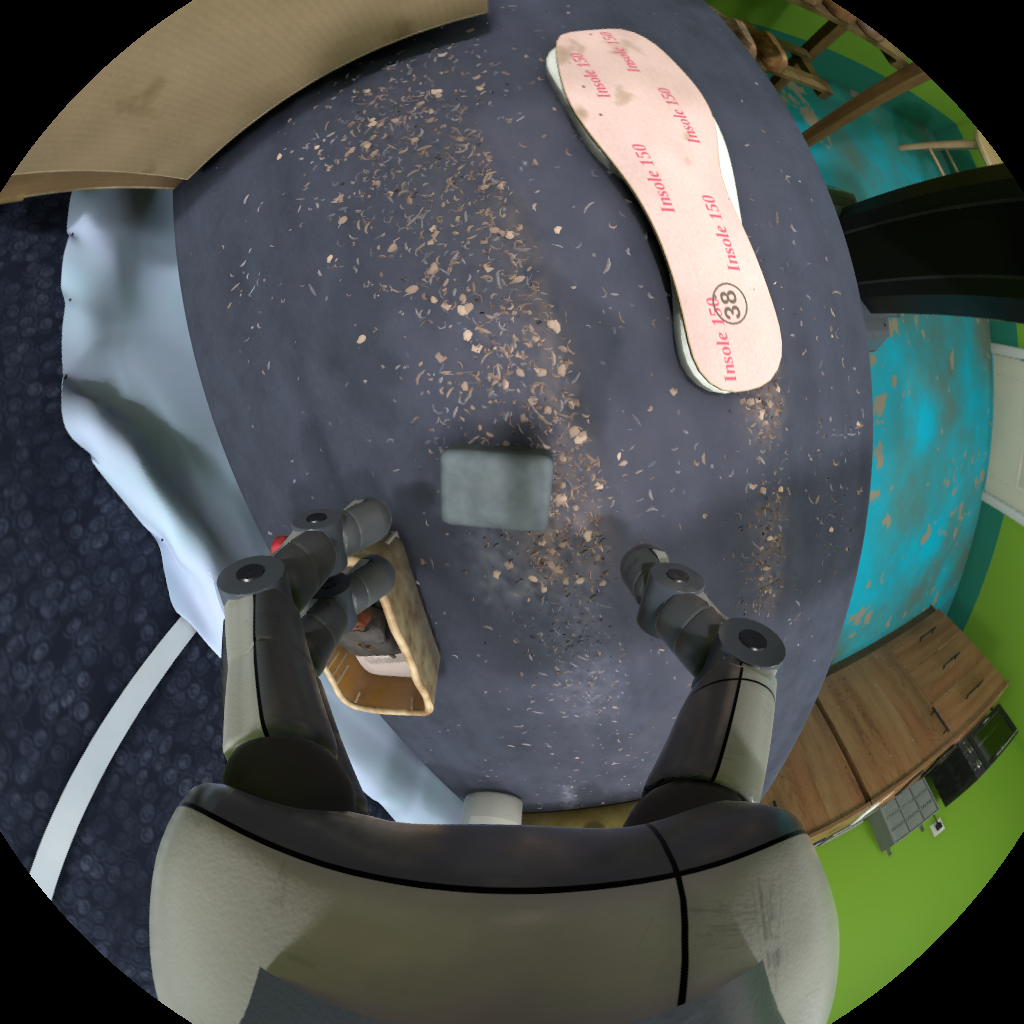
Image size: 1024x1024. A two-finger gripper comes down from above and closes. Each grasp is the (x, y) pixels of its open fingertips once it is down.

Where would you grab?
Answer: [[496, 535], [499, 422]]

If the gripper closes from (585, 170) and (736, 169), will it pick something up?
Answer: Yes

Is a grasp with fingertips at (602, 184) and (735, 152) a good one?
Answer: Yes

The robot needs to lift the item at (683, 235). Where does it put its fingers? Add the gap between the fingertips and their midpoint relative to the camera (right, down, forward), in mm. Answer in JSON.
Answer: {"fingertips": [[594, 187], [743, 175]], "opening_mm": 90, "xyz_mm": [83, -170, 116]}

